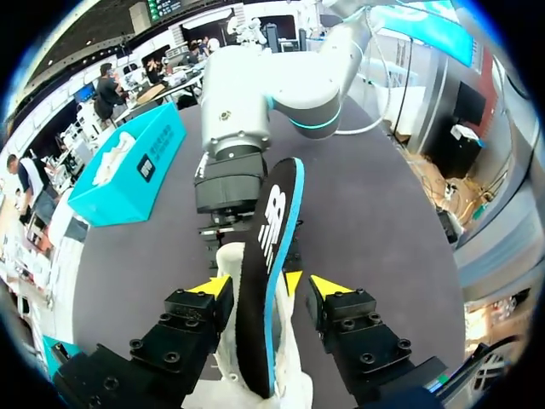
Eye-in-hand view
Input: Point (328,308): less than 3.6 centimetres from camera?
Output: nope
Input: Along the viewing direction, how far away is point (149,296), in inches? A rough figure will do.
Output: 10 inches
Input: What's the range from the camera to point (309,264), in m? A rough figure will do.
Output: 0.26 metres
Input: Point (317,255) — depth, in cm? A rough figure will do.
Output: 27 centimetres
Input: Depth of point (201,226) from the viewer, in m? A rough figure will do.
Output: 0.32 metres
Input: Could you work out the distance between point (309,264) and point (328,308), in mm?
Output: 191 millimetres
